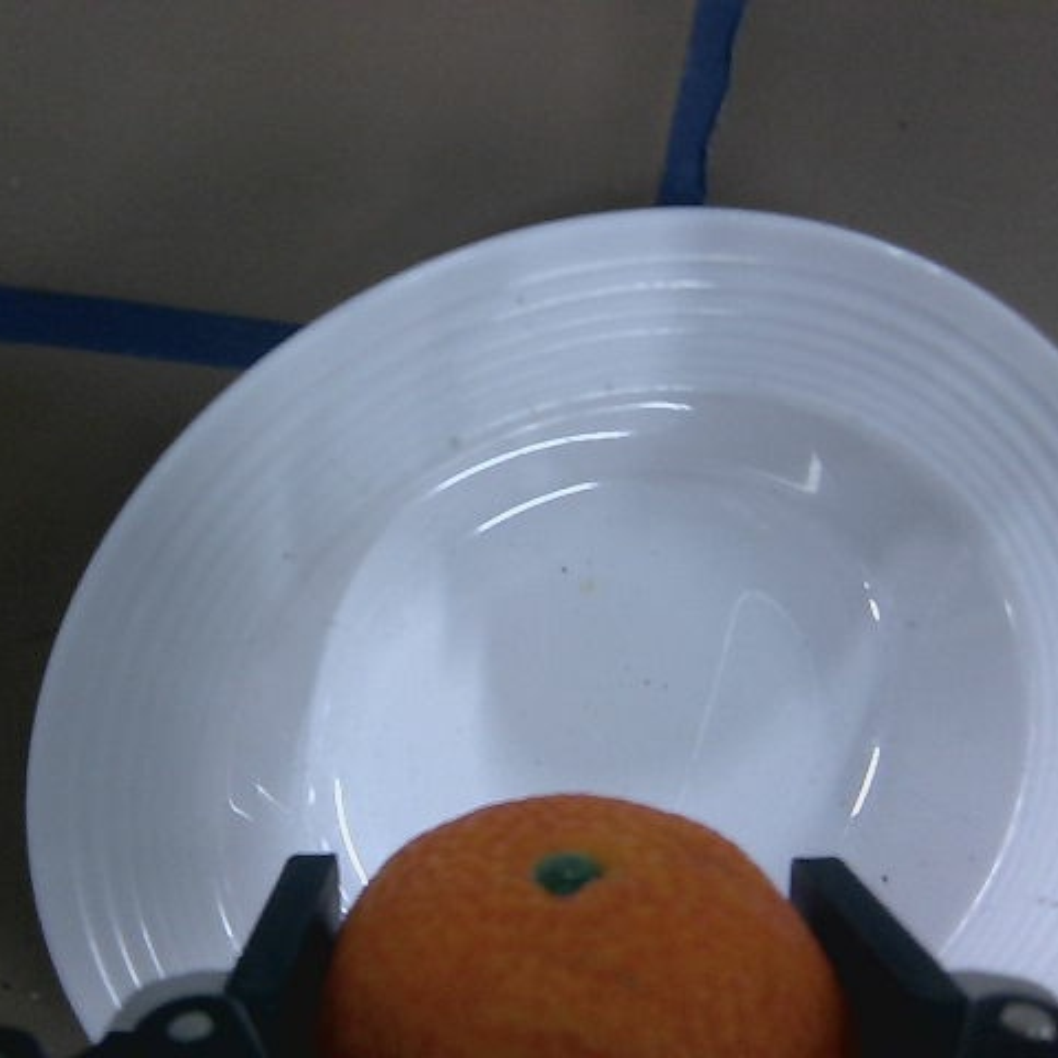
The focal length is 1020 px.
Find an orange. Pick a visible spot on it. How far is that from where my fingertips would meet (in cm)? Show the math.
Where the fingertips would meet: pixel (559, 899), depth ~ 16.0 cm
Orange: pixel (569, 924), depth ~ 14.1 cm
Forward = object depth - fingertip depth = 14.1 - 16.0 = -1.9 cm
Right of the fingertips ~ 0.0 cm
Down from the fingertips ~ -0.3 cm
Straight-line distance = sqrt(forward**2 + right**2 + down**2) = sqrt((-1.9)**2 + 0.0**2 + (-0.3)**2) = 1.9 cm
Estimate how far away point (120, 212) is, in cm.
18.0
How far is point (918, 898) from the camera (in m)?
0.224
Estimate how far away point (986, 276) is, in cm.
20.5
